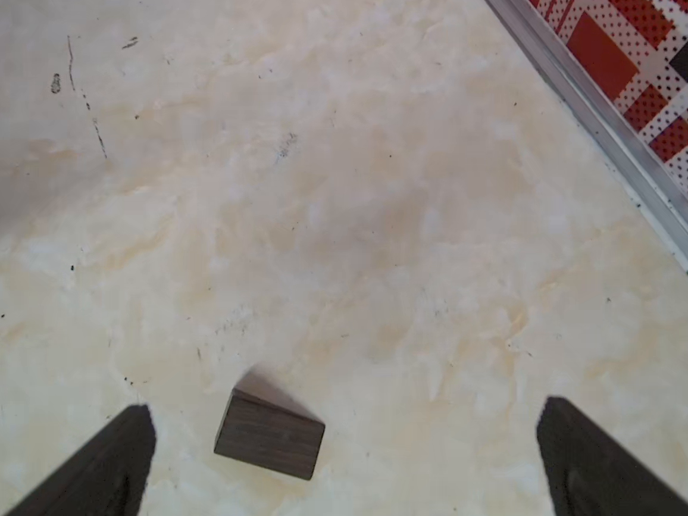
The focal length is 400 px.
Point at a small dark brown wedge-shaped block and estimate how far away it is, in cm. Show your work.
Location: (269, 437)
Endpoints: (222, 421), (319, 451)
Apparent size = sqrt((319 - 222)^2 + (451 - 421)^2) = 102 px
Actual size: about 6.0 cm
Distance from the camera = focal length * actual size / apparent size = 400 * 6.0 / 102 = 23.5 cm
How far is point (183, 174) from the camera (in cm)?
31.8
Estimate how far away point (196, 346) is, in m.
0.271
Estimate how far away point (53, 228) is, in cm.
31.6
